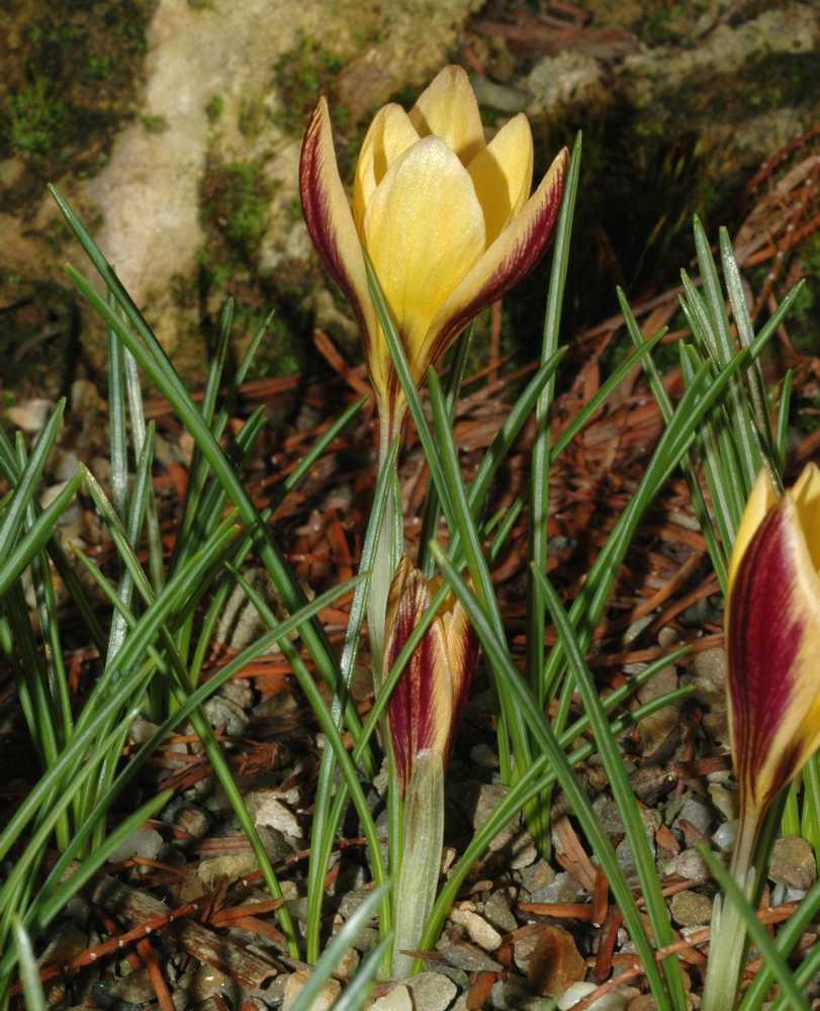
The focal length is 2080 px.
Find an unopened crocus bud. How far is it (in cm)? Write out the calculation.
Position in the image: (425, 669)
Opposite edges: (402, 793), (425, 576)
Apparent size = sqrt((425 - 402)^2 + (793 - 576)^2) = 218 px
True size ≈ 2.3 cm
Depth = focal length * true size / apparent size = 2080 * 2.3 / 218 = 21.9 cm
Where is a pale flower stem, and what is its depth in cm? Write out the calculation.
Position in the image: (375, 626)
Opposite edges: (383, 411), (391, 872)
Apparent size = sqrt((391 - 383)^2 + (872 - 411)^2) = 461 px
True size ≈ 5.3 cm
Depth = focal length * true size / apparent size = 2080 * 5.3 / 461 = 23.9 cm
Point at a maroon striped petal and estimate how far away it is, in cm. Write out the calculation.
Position in the image: (338, 234)
Opposite edges: (320, 100), (382, 397)
Apparent size = sqrt((382 - 320)^2 + (397 - 100)^2) = 303 px
True size ≈ 3.3 cm
Depth = focal length * true size / apparent size = 2080 * 3.3 / 303 = 22.7 cm
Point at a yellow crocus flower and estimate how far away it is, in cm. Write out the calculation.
Position in the image: (427, 221)
Opposite edges: (387, 428), (463, 70)
Apparent size = sqrt((463 - 387)^2 + (428 - 70)^2) = 366 px
True size ≈ 4.0 cm
Depth = focal length * true size / apparent size = 2080 * 4.0 / 366 = 22.7 cm
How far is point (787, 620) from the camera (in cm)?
19.1
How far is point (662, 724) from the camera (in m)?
0.28
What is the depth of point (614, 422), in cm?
34.9
